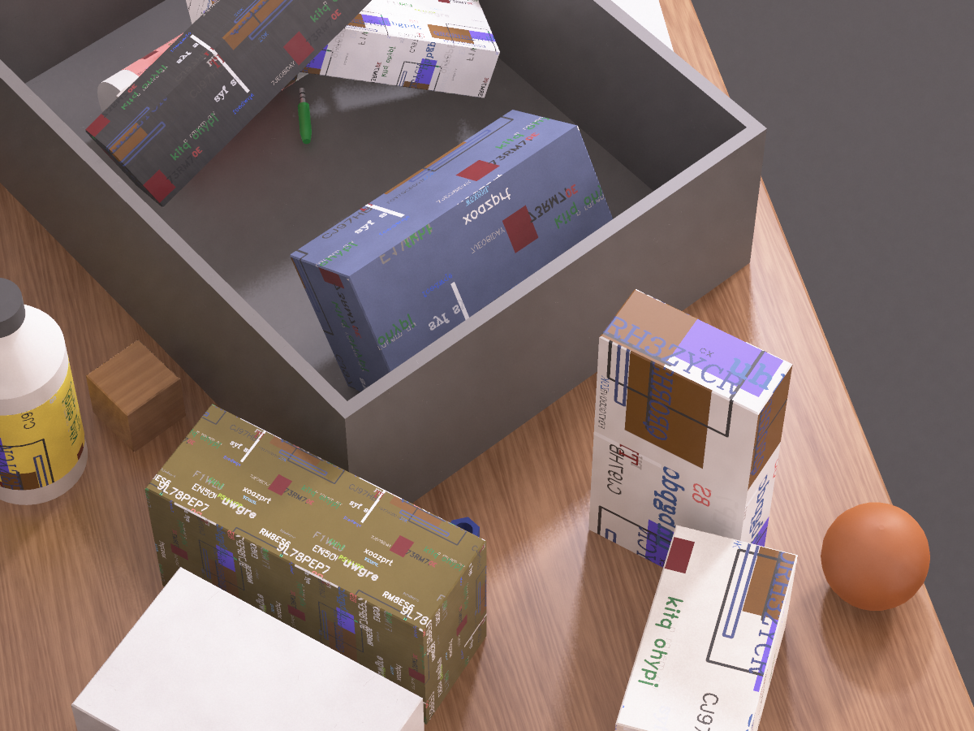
**If I'm looking through this camera, how far away is the cube at pixel (135, 395), in cm? Round it. Tell me briefly.**
Roughly 149 cm from the viewpoint.

**hey which is further back, the ball at pixel (875, 556) or the plug at pixel (304, 118)
Answer in a sentence.**
The plug is deeper.

**In this picture, how far from the camera is pixel (683, 304), in cm? Round it. Tell me briefly.**
Around 157 cm.

**Can you tell how far the box at pixel (450, 241) is from the camera, in cm? Round it. Tell me briefly.**
Looks like 148 cm.

**Say the depth of pixel (561, 603). In cm, please. Round it. Tell me briefly.**
146 cm.

**What distance separates the ball at pixel (875, 556) from the box at pixel (450, 241), in cm? Round it. Answer in a sentence.**
They're about 29 cm apart.

